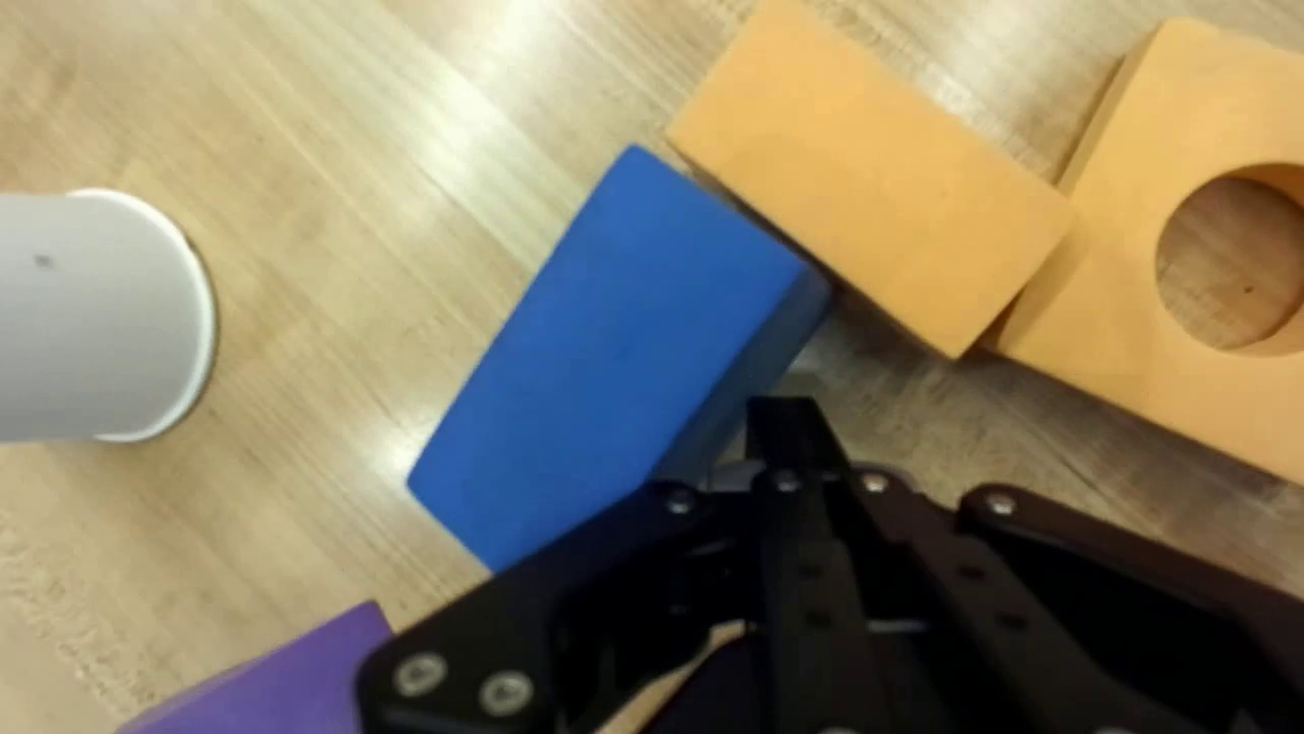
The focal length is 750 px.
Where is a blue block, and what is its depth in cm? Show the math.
Location: (663, 322)
Endpoints: (490, 568), (737, 212)
Apparent size = √((737 − 490)² + (568 − 212)²) = 433 px
Physical size ≈ 6.4 cm
Depth = focal length × physical size / apparent size = 750 × 6.4 / 433 = 11.1 cm
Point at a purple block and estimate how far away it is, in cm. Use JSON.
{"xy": [282, 694], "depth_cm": 20.6}
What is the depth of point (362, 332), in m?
0.22
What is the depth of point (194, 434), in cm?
23.7
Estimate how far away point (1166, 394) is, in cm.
16.0
